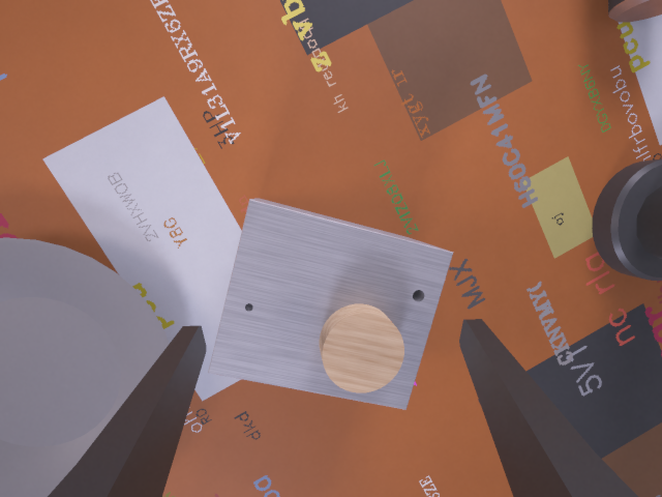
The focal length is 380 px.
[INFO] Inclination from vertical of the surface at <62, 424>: 90 degrees
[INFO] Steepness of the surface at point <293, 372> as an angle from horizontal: 0 degrees
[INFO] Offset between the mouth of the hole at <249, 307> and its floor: 0.007 metres
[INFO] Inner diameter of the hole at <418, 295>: 0.006 metres
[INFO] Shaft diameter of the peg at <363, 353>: 0.041 metres
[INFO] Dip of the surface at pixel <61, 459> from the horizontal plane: 24 degrees
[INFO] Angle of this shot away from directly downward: 11 degrees
